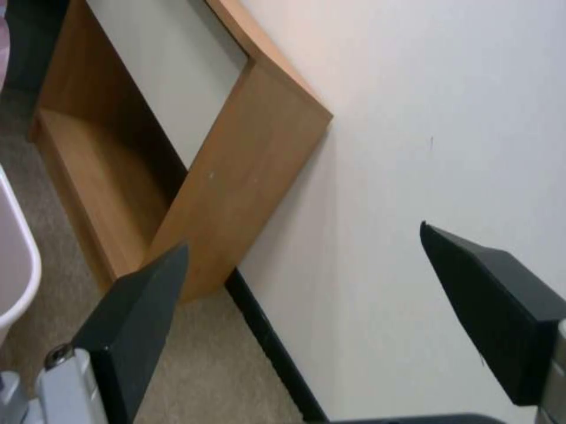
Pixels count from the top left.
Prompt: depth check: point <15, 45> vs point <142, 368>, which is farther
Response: point <15, 45>

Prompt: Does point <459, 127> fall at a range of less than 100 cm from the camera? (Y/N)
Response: Y

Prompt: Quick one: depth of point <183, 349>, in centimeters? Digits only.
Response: 60.9

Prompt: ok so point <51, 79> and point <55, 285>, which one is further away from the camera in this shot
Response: point <51, 79>

